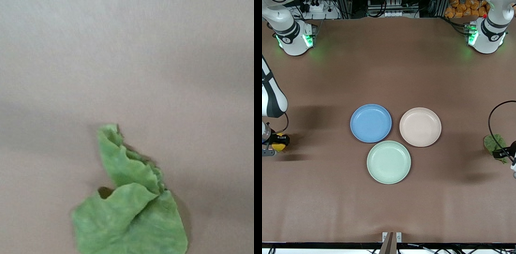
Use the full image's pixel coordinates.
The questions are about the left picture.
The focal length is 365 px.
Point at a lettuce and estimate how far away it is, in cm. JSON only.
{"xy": [130, 232], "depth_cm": 31.1}
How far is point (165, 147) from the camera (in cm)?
29.1
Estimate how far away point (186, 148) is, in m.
0.290
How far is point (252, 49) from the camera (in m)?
0.260
